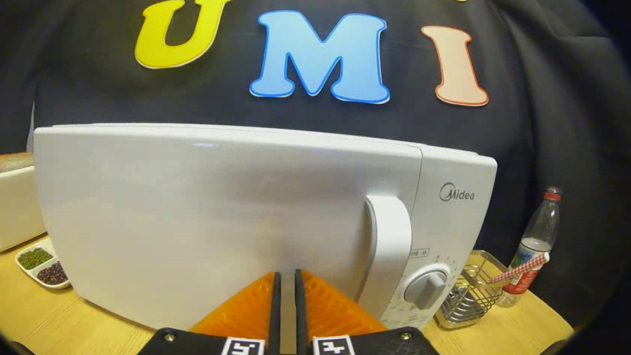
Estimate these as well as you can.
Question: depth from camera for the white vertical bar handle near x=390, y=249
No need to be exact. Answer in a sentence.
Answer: The z-distance from the camera to the white vertical bar handle near x=390, y=249 is 10 cm.

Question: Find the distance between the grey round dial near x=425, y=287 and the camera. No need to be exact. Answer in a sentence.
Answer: The distance between the lens and the grey round dial near x=425, y=287 is 13 cm.

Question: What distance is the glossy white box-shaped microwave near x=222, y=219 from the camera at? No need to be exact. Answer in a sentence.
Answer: In this image, the depth of the glossy white box-shaped microwave near x=222, y=219 is roughly 12 cm.

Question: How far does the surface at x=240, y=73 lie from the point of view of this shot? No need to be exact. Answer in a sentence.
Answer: The distance between the lens and the surface at x=240, y=73 is 48 cm.

